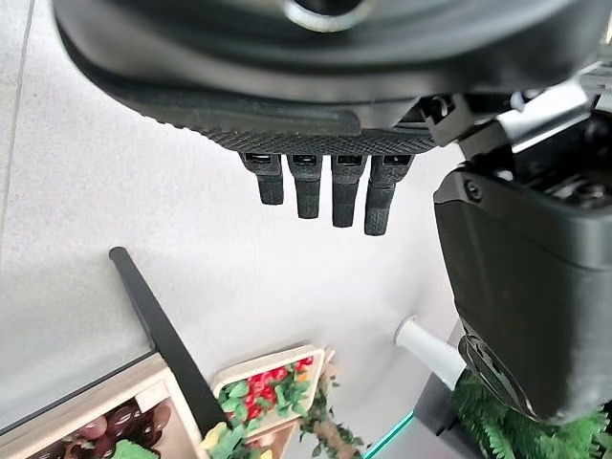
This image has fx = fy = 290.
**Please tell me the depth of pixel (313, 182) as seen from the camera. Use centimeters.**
15.3 cm.

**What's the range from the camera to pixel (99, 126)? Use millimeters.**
493 mm.

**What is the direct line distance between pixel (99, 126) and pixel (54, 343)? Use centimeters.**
43.7 cm.

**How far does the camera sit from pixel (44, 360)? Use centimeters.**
56.8 cm.

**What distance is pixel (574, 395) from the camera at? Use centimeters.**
6.3 cm.

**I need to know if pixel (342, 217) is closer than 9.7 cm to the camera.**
No.

